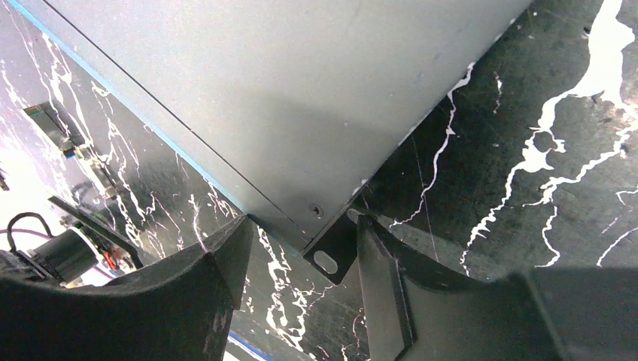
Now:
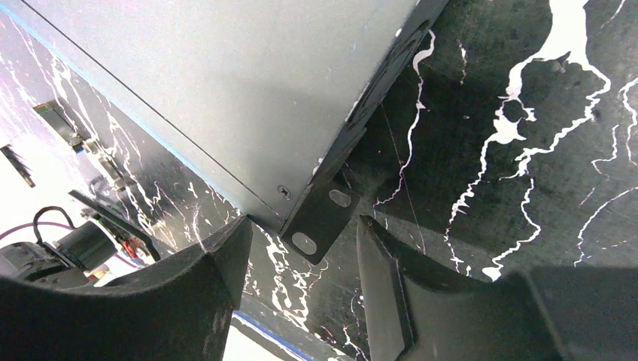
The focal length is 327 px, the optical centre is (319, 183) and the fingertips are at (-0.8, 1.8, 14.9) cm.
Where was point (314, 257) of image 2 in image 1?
[336, 277]
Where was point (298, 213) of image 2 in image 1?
[327, 232]
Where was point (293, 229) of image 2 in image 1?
[316, 247]
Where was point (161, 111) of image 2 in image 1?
[186, 121]
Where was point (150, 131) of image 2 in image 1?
[168, 139]
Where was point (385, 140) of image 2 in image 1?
[410, 162]
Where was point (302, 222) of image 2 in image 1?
[327, 242]
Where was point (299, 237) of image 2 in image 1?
[320, 256]
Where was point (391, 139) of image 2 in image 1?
[416, 162]
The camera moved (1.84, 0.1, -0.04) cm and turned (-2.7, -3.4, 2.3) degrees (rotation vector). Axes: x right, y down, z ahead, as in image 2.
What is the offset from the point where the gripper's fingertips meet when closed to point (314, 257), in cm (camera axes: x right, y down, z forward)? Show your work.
Same point in image 1: (336, 277)
Lens distortion: small
Without the rotation = (336, 277) rotated by (2.7, 3.4, -2.3) degrees = (359, 260)
Disparity in x = 359 - 314 = 45 px
Pixels from centre = 359 - 319 = 40 px
Depth = (focal length × move right - pixels from centre × move ahead) / disparity = (327 × 1.84 - 40 × (-0.04)) / 45 = (601.68 - (-1.6)) / 45 = 603.28 / 45 = 13.4 cm
Right of the camera = (x - centre x) × depth / focal length = (314 - 319) × 13.4 / 327 = -0.2 cm
Down from the camera = (y - centre y) × depth / focal length = (257 - 183) × 13.4 / 327 = 3.0 cm
From the fingertips = (right, down, depth) - fingertips = (-0.2, 3.0, 13.4) - (-0.8, 1.8, 14.9) = (0.6, 1.2, -1.5) cm
Would the fingertips close on that exact spot? yes
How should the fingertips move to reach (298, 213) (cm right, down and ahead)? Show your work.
Same point in image 1: (327, 232)
Lens distortion: small
Without the rotation = (327, 232) rotated by (2.7, 3.4, -2.3) degrees = (348, 216)
Disparity in x = 348 - 298 = 50 px
Pixels from centre = 348 - 319 = 29 px
Depth = (focal length × move right - pixels from centre × move ahead) / disparity = (327 × 1.84 - 29 × (-0.04)) / 50 = (601.68 - (-1.16)) / 50 = 602.84 / 50 = 12.1 cm
Right of the camera = (x - centre x) × depth / focal length = (298 - 319) × 12.1 / 327 = -0.8 cm
Down from the camera = (y - centre y) × depth / focal length = (213 - 183) × 12.1 / 327 = 1.1 cm
From the fingertips = (right, down, depth) - fingertips = (-0.8, 1.1, 12.1) - (-0.8, 1.8, 14.9) = (0.0, -0.7, -2.8) cm
Would the fingertips close on that exact spot? no
